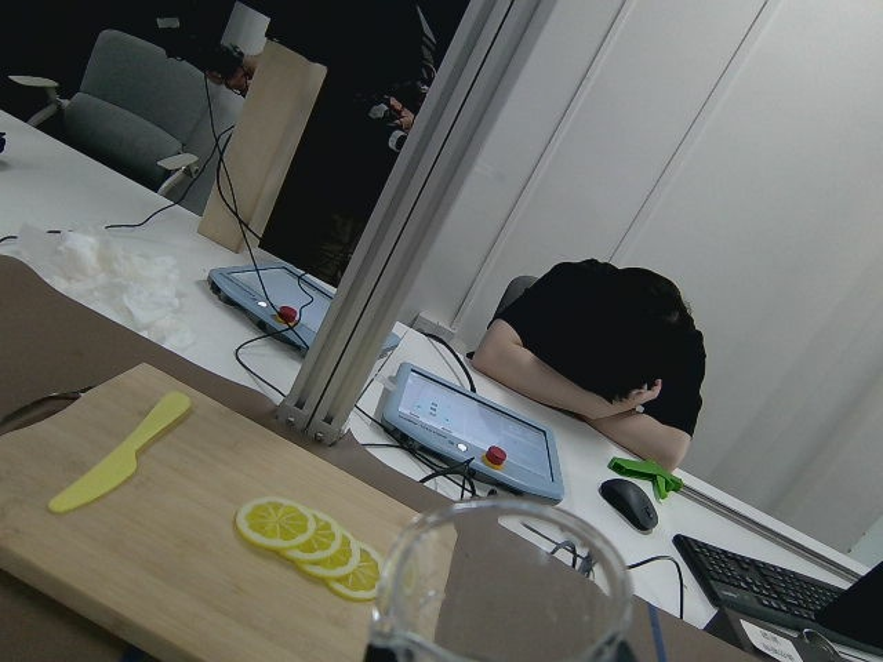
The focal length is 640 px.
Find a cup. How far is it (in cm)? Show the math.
Position in the image: (491, 579)
Endpoints: (381, 579), (629, 579)
Size in pixels = 629 - 381 = 248 px
Actual size ≈ 5.0 cm
Distance = focal length · actual size / size in pixels = 640 · 5.0 / 248 = 12.9 cm
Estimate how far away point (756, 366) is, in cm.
247.1
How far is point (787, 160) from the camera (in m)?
2.261
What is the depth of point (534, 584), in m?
0.136
